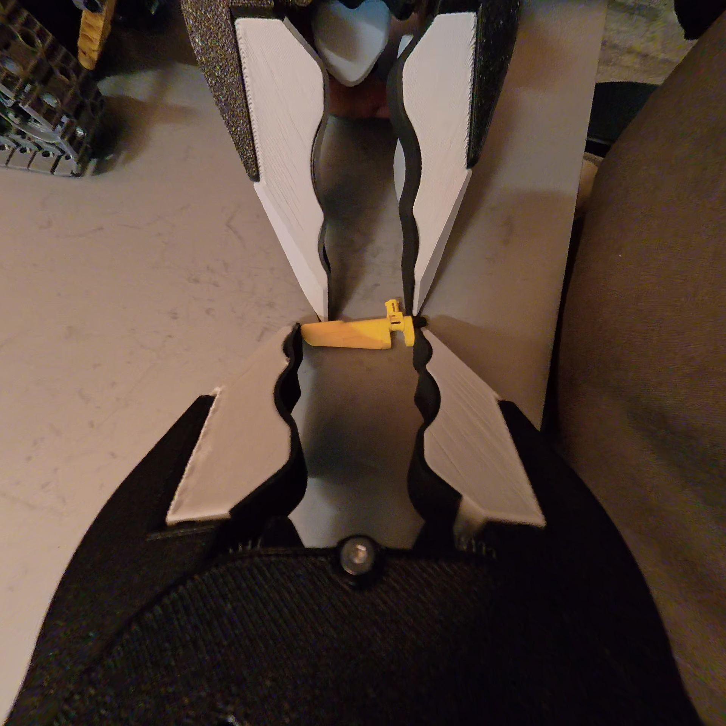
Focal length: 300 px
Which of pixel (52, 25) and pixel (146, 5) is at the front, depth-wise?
Pixel (52, 25).
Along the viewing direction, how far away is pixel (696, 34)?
19.3 cm.
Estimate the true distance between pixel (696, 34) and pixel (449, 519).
33.4 cm.
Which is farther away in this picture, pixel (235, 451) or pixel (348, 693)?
Pixel (235, 451).
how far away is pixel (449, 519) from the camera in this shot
6.8 cm.
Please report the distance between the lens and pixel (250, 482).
6.8 cm.
